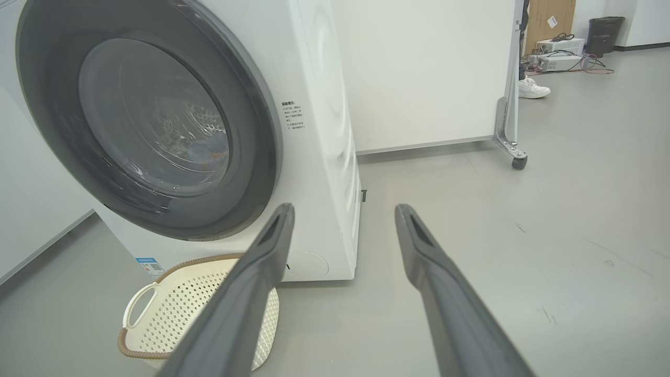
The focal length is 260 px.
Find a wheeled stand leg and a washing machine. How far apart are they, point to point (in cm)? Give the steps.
Wheeled stand leg: at (508, 145), depth ≈ 101.9 cm
Washing machine: at (180, 93), depth ≈ 43.7 cm
Difference across the image ≈ 97.8 cm
Depth difference = 101.9 − 43.7 = 58.2 cm
Total distance = √(difference across the image² + depth difference²) = √(97.8² + 58.2²) = 113.8 cm
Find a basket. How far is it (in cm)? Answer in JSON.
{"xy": [185, 288], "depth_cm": 64.8}
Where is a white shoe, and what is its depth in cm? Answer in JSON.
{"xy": [531, 90], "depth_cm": 155.3}
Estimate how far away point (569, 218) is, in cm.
71.9
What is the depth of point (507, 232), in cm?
72.5
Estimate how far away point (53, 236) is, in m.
1.027
